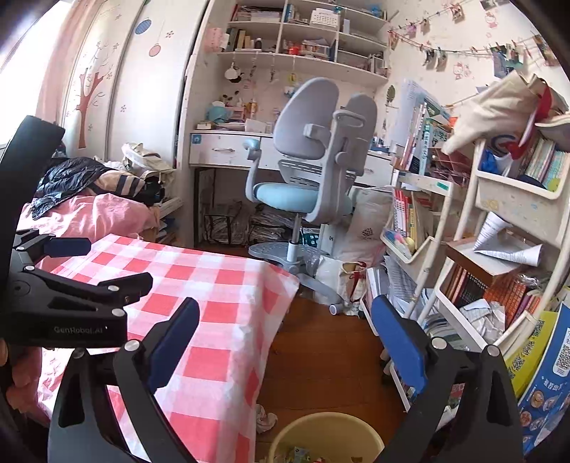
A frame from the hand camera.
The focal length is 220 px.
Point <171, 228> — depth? 117.3 cm
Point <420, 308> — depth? 63.1 cm
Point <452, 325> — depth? 41.1 cm
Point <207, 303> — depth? 35.3 cm
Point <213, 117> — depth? 124.4 cm
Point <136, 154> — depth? 87.7 cm
